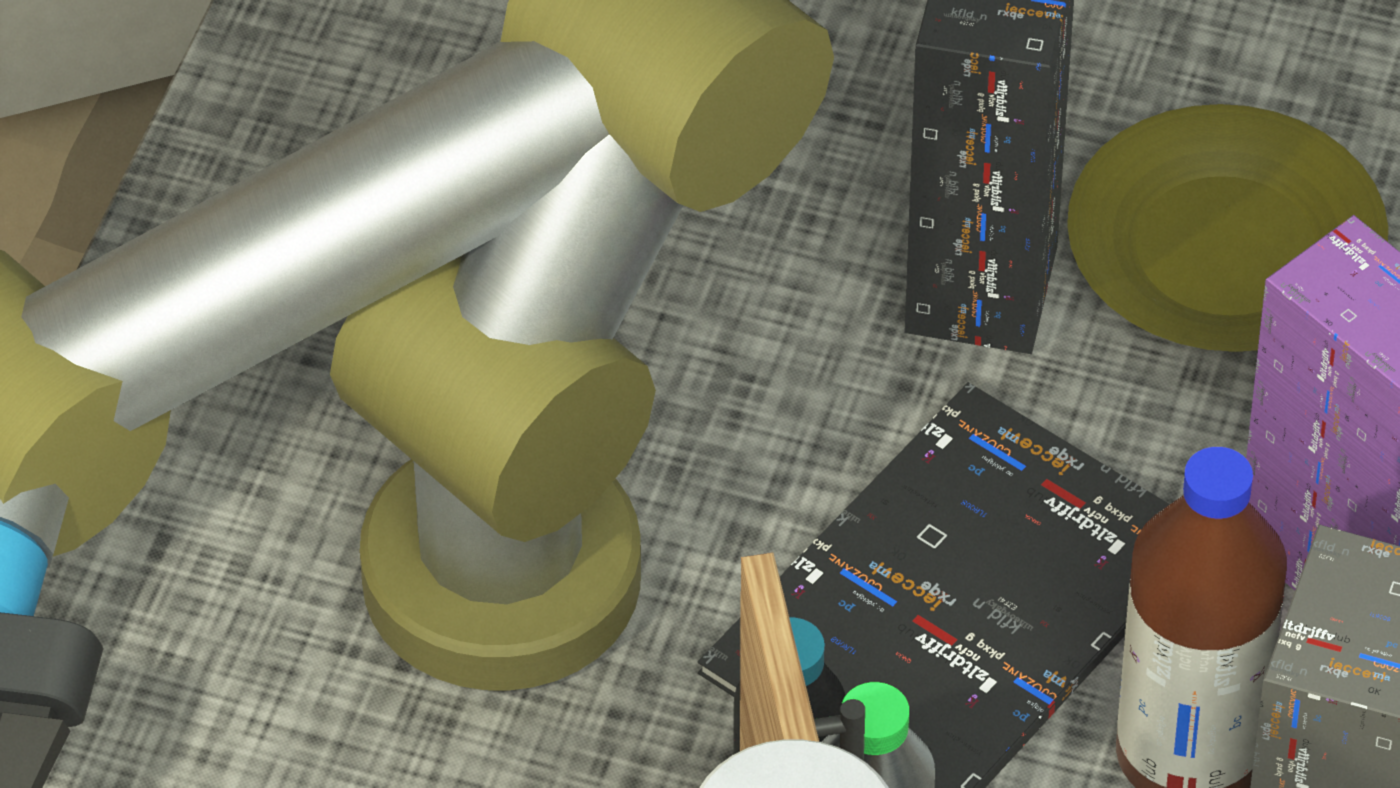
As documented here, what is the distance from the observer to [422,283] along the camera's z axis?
2.826m

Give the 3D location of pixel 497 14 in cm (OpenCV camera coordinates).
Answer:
(-10.4, -19.5, 319.9)

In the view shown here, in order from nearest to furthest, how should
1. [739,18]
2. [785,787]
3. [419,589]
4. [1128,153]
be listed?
[785,787] < [739,18] < [419,589] < [1128,153]

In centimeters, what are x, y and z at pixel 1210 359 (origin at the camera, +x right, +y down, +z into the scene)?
(25.1, -1.7, 305.8)

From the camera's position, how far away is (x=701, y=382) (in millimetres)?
3050

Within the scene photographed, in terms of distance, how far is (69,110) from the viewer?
4.272 m

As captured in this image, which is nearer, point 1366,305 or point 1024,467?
point 1366,305

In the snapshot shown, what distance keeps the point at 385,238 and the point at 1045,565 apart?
388mm

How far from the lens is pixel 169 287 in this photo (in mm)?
2802

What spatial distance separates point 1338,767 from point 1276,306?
220mm

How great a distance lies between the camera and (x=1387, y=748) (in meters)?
2.740

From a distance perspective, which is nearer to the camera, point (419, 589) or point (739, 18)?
point (739, 18)

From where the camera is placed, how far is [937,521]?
9.793 ft

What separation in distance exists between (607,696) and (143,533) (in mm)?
244

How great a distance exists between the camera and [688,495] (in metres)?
3.007

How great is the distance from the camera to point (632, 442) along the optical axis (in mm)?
2865

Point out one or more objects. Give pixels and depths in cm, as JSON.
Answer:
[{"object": "bottle", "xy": [1200, 632], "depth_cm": 278.3}, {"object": "box", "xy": [986, 168], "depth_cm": 295.6}]

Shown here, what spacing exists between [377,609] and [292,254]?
22.3 cm
